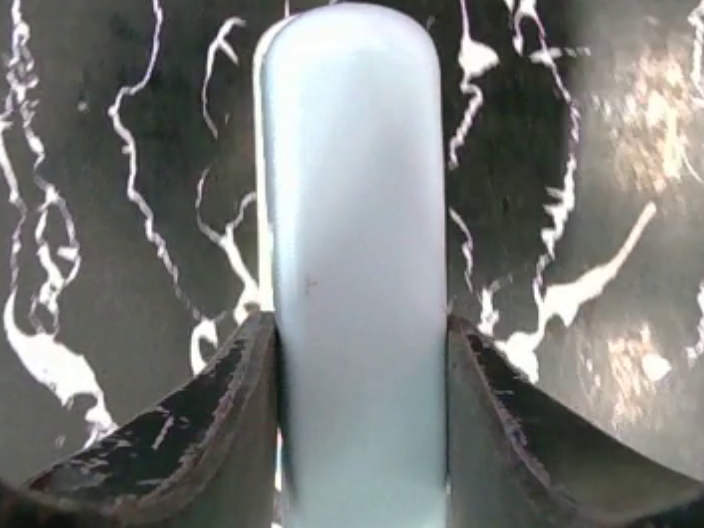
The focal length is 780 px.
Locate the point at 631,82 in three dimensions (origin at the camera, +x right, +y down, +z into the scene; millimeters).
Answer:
(59, -38, 162)

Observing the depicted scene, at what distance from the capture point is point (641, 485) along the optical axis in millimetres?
72

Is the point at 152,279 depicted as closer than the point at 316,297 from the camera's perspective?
No

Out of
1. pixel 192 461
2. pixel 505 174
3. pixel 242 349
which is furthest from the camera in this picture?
pixel 505 174

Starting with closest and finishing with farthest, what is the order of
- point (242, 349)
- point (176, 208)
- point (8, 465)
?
point (242, 349), point (176, 208), point (8, 465)

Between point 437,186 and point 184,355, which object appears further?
point 184,355

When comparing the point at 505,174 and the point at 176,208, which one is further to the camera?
the point at 176,208

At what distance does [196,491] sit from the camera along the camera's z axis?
0.242ft

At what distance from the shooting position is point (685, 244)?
17.0cm

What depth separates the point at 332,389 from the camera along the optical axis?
128mm

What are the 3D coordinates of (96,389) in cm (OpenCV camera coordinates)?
(-7.1, 3.5, 22.0)

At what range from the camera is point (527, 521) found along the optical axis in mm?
71

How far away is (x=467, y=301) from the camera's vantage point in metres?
0.187

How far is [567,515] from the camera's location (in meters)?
0.059

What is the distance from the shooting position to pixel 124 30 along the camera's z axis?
184 mm

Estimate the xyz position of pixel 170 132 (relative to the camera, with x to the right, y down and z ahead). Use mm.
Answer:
(-44, -32, 190)

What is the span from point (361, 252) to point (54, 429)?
14.5cm

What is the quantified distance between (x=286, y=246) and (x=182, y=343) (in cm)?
9.5

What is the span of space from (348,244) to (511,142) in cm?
6.5

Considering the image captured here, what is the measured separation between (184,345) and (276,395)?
84mm

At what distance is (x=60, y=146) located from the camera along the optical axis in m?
0.197

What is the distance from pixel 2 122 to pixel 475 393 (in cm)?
15.1
